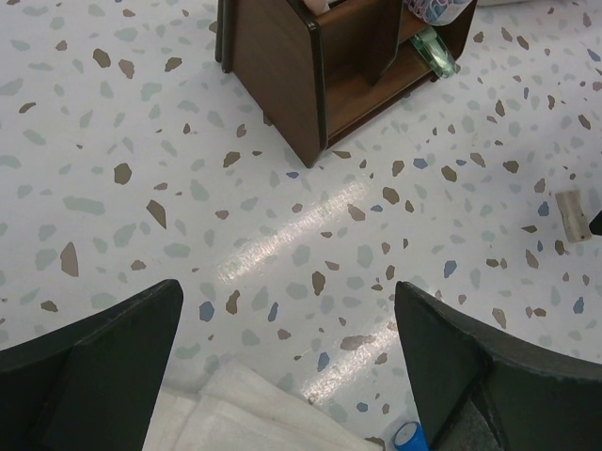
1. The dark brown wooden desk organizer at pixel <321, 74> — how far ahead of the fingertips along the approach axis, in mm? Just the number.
154
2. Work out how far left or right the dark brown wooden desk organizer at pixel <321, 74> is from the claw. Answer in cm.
1.9 to the right
